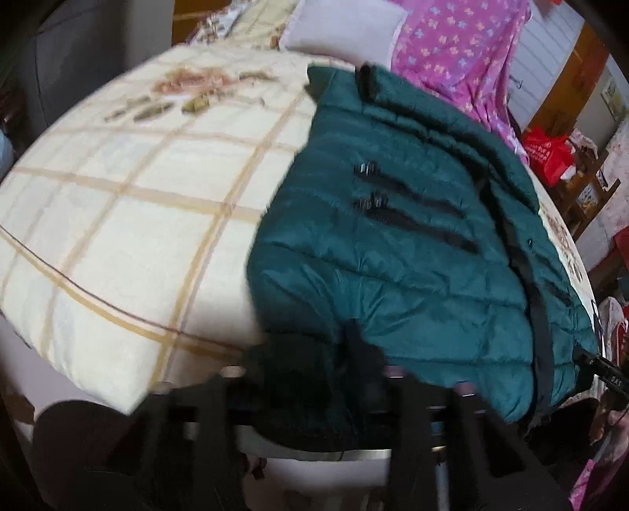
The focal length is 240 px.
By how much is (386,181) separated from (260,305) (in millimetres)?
144

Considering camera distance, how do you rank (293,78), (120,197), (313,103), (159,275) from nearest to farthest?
(159,275) < (120,197) < (313,103) < (293,78)

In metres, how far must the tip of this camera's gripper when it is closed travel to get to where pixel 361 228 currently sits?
0.065

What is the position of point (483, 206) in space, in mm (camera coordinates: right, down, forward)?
(186, -63, 214)

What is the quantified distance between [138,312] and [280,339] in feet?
0.318

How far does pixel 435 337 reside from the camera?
12.0cm

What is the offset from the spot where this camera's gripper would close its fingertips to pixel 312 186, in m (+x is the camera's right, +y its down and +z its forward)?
(-0.001, -0.083, 0.017)

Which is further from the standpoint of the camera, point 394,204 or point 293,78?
point 293,78

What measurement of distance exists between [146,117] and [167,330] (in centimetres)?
29.4

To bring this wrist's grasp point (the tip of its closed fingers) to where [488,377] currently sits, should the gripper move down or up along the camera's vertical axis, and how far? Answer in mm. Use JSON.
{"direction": "down", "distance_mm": 36}

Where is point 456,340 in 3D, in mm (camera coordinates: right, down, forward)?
(83, 45, 120)

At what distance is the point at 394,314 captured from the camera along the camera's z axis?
121 mm

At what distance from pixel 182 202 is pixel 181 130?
125mm

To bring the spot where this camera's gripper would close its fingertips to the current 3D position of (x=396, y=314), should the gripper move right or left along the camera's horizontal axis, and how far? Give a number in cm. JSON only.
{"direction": "right", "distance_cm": 4.3}

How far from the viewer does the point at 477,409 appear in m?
0.052

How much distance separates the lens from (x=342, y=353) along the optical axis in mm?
96

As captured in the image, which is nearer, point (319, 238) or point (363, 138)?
point (319, 238)

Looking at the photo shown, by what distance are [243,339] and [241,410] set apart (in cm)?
6.9

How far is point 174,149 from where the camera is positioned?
196mm

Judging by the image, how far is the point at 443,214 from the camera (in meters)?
0.186

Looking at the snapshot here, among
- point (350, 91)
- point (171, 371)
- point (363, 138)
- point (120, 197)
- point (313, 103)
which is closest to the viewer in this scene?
point (171, 371)

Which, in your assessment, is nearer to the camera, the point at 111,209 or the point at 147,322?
the point at 147,322

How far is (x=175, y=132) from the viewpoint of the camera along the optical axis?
212mm

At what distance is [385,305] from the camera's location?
0.122m

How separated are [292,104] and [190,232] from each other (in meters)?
0.259

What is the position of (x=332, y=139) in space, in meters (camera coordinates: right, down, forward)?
(0.016, -0.114, 0.202)

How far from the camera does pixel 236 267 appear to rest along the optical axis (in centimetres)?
15.1
